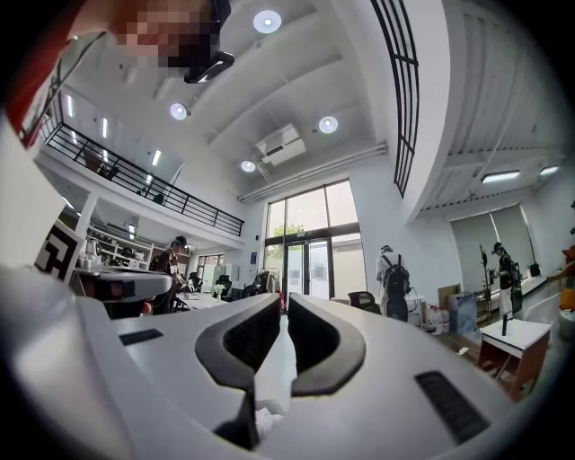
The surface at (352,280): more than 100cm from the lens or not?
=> yes
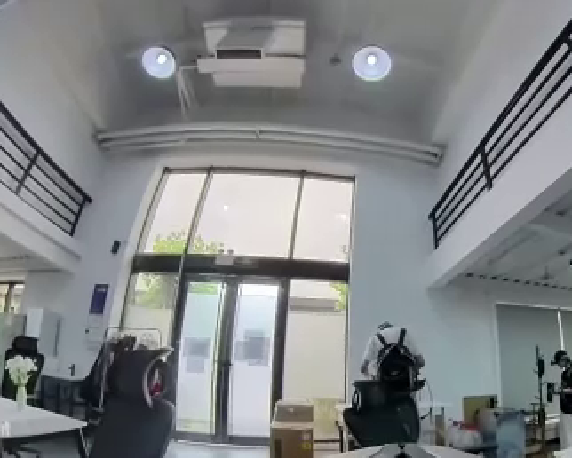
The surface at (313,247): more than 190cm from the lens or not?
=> yes
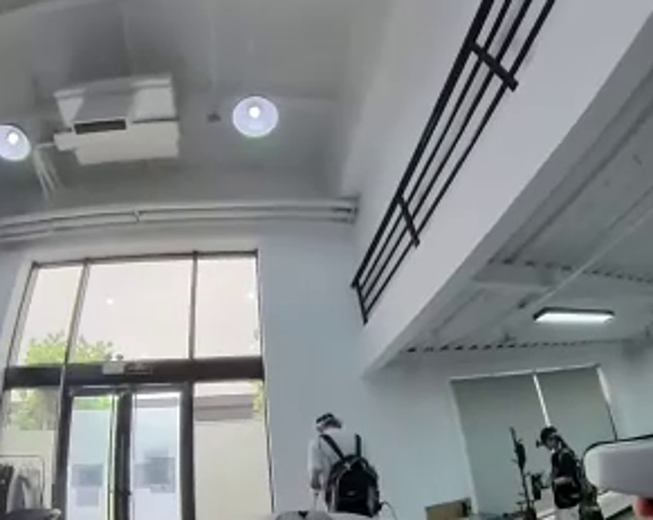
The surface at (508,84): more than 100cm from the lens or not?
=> yes
